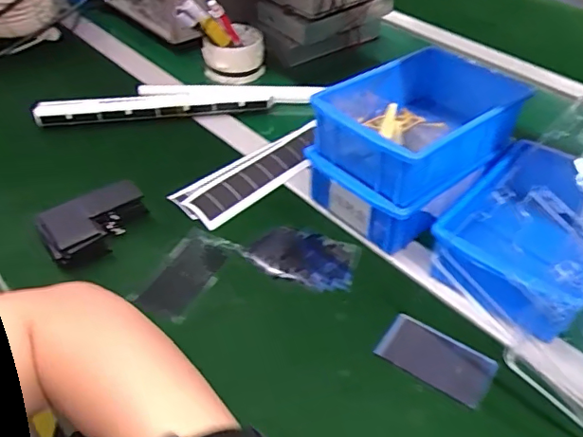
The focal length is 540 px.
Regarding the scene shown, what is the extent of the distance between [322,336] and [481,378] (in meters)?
0.134

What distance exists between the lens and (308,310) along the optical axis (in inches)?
18.94

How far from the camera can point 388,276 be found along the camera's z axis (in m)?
0.519

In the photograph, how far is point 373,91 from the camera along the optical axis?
603 millimetres

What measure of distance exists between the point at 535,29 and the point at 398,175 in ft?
2.271

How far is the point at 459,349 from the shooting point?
0.457m

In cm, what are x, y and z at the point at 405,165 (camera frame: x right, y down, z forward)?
(10.1, -4.7, 47.6)

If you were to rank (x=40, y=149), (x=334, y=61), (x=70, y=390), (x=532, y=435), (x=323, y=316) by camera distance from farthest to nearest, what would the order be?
(x=334, y=61) > (x=40, y=149) > (x=323, y=316) > (x=532, y=435) > (x=70, y=390)

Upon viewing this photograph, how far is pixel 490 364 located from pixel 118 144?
48.5 cm

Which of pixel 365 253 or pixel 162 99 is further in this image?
pixel 162 99

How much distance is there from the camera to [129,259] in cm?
52.8

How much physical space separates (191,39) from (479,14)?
0.553 meters

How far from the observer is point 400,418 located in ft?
1.356

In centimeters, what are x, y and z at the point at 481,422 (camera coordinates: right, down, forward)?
(14.6, 15.7, 41.3)

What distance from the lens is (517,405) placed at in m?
0.424

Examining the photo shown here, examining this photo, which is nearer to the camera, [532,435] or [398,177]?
[532,435]

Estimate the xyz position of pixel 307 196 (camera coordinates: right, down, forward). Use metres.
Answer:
(0.018, -0.024, 0.595)

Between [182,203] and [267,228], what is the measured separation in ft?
0.316

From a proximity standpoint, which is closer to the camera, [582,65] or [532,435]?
[532,435]

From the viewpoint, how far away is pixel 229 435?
0.895ft

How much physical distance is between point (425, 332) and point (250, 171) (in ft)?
0.875

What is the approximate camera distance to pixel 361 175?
513mm

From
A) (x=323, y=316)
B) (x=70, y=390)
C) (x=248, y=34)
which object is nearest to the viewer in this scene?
(x=70, y=390)
